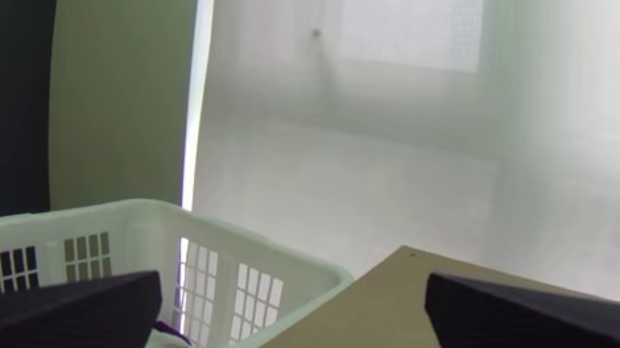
<question>Please tell me the depth of the point at 297,335 as seen from the camera.
[A] 0.367 m
[B] 0.211 m
[C] 1.111 m
[D] 0.638 m</question>
<answer>A</answer>
<question>Please tell me the depth of the point at 352,291 as seen from the camera.
[A] 0.456 m
[B] 0.216 m
[C] 0.962 m
[D] 2.031 m</question>
<answer>A</answer>
<question>Please tell me the depth of the point at 326,56 as seen from the camera.
[A] 0.664 m
[B] 0.328 m
[C] 1.342 m
[D] 0.162 m</question>
<answer>A</answer>
